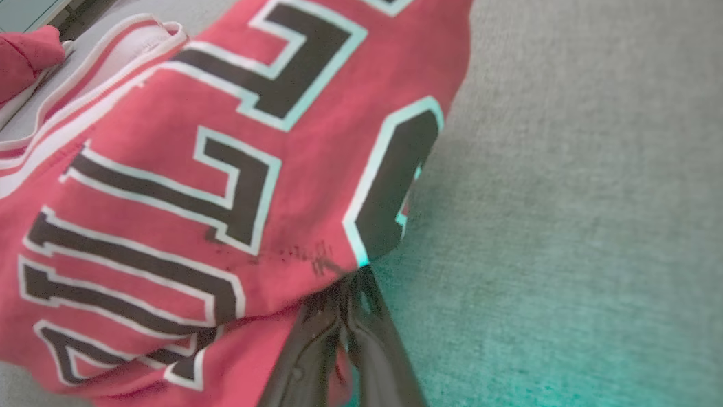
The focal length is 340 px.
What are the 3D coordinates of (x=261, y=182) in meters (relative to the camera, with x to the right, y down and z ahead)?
(-0.025, -0.005, 0.084)

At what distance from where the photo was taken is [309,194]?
84 mm

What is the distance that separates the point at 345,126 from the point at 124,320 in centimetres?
8.3

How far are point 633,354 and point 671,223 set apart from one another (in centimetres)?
3.7

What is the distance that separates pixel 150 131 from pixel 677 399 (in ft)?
0.447

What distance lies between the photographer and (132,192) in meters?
0.083

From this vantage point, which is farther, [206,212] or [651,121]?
[651,121]

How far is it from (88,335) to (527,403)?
0.124m

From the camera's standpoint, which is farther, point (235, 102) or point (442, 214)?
point (442, 214)

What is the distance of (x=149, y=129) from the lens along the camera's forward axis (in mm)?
80

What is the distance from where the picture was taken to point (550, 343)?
8.5 cm

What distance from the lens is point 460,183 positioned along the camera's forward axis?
0.379ft

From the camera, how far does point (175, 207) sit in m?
0.085

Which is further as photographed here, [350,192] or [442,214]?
[442,214]

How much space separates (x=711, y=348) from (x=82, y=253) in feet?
0.519

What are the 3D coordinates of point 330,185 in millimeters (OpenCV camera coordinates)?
(-8, -4, 85)

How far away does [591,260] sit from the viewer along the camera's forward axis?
92mm

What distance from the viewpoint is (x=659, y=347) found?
7.8cm

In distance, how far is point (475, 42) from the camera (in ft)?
0.490

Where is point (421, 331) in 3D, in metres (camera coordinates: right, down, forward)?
(0.017, 0.037, 0.095)

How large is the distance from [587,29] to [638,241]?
0.087 metres
